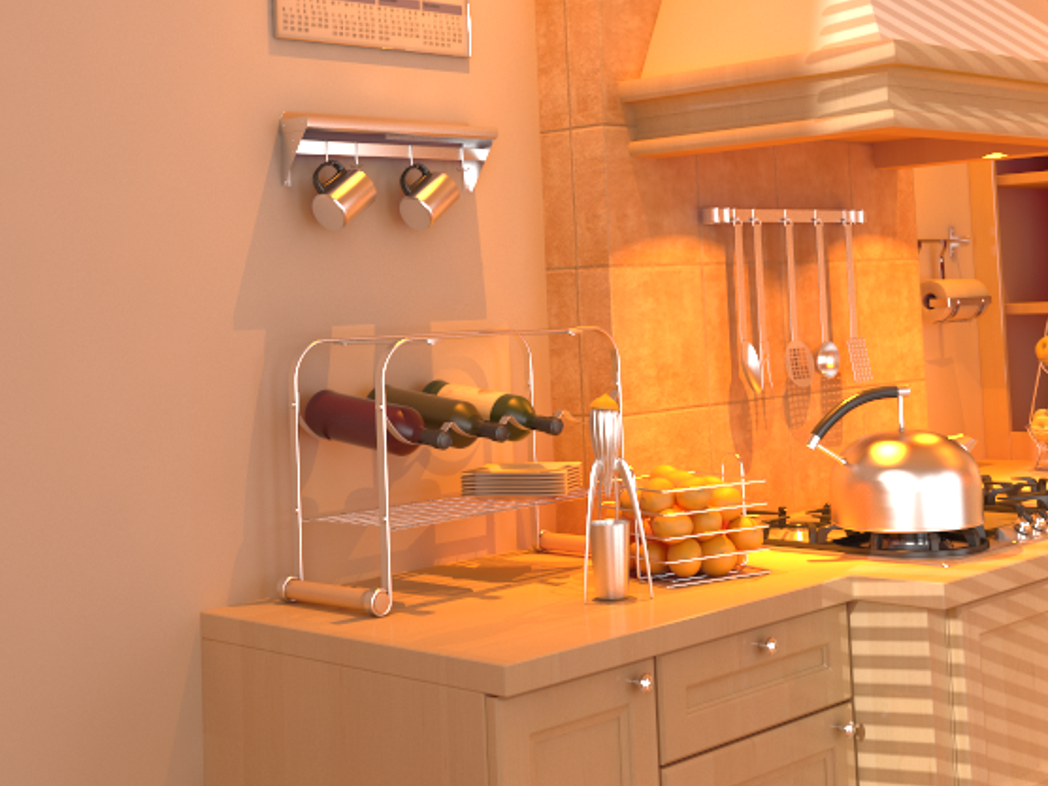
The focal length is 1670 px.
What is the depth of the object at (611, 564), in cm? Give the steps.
Endpoints: (608, 518), (607, 601)
Real span ≈ 11.8 cm
Span in pixels = √((608 - 607)² + (601 - 518)²) = 83 px
Depth = focal length × real span / span in pixels = 1670 × 11.8 / 83 = 237.4 cm
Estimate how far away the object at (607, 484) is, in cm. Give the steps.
Endpoints: (611, 395), (609, 600)
Real span ≈ 29.2 cm
Span in pixels = √((611 - 609)² + (600 - 395)²) = 205 px
Depth = focal length × real span / span in pixels = 1670 × 29.2 / 205 = 237.9 cm
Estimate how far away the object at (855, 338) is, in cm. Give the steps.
Endpoints: (843, 221), (865, 383)
Real span ≈ 32.3 cm
Span in pixels = √((865 - 843)² + (383 - 221)²) = 163 px
Depth = focal length × real span / span in pixels = 1670 × 32.3 / 163 = 330.9 cm
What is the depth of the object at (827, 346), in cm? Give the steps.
Endpoints: (822, 221), (824, 380)
Real span ≈ 30.9 cm
Span in pixels = √((824 - 822)² + (380 - 221)²) = 159 px
Depth = focal length × real span / span in pixels = 1670 × 30.9 / 159 = 324.5 cm
